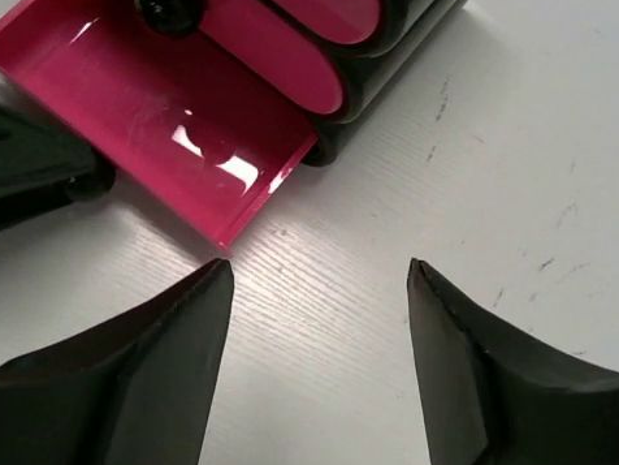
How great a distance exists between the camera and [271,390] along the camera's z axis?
0.940ft

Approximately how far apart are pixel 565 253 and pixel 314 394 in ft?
0.641

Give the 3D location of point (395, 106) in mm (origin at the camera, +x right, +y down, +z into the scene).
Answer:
(60, -88, 348)

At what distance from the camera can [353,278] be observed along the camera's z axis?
0.311 m

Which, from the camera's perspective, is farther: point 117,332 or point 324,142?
point 324,142

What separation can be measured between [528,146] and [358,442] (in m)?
0.233

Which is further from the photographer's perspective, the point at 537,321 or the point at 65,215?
the point at 537,321

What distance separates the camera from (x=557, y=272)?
1.097 ft

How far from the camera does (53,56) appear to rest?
12.13 inches

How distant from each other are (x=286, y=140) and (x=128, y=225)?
105 mm

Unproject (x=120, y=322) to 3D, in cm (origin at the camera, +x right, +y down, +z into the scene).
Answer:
(-3.6, 1.7, 10.0)

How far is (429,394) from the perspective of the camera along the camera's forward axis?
11.9 centimetres

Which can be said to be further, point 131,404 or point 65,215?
point 65,215

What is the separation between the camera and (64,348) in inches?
3.44

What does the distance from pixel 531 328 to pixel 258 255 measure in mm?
180

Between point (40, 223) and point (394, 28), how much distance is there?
0.222 metres

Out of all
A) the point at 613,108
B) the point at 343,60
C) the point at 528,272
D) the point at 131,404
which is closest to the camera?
the point at 131,404

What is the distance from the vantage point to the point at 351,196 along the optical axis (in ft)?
1.067

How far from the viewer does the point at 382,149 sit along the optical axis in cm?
33.8

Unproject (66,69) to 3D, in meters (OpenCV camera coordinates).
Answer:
(-0.145, -0.097, 0.309)

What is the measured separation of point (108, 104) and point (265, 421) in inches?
8.09

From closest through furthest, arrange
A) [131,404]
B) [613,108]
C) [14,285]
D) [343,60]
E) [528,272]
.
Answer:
[131,404] → [343,60] → [14,285] → [528,272] → [613,108]

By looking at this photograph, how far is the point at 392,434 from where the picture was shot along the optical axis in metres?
0.290
